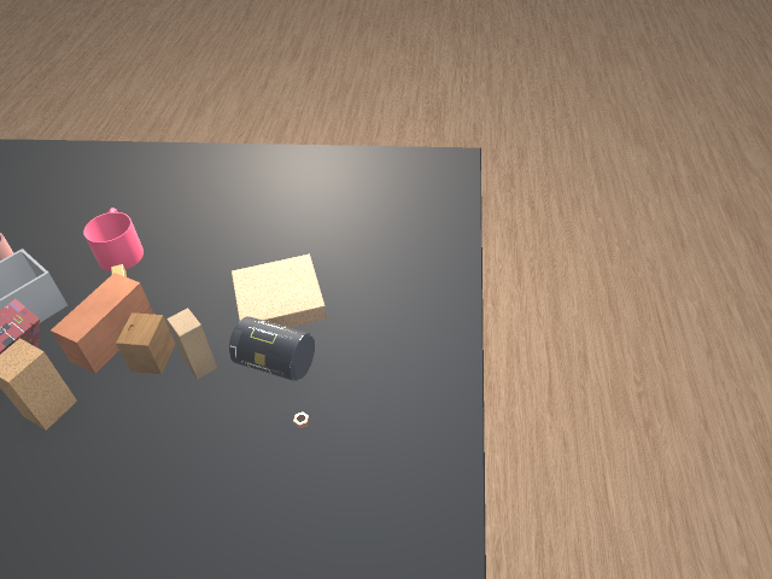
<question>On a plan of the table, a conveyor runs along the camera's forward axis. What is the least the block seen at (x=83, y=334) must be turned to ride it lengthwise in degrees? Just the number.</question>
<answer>30</answer>
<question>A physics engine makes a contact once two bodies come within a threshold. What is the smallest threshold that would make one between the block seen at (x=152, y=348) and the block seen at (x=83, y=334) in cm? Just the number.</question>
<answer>2.6</answer>
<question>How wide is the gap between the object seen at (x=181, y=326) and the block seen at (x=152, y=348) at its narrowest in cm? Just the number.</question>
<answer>2.8</answer>
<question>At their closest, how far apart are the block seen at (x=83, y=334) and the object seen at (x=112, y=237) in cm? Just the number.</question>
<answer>9.1</answer>
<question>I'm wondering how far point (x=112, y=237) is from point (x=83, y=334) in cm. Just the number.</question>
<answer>29.7</answer>
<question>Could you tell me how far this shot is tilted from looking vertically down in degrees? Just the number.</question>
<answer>44</answer>
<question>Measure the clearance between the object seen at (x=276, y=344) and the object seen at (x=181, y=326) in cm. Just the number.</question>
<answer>2.8</answer>
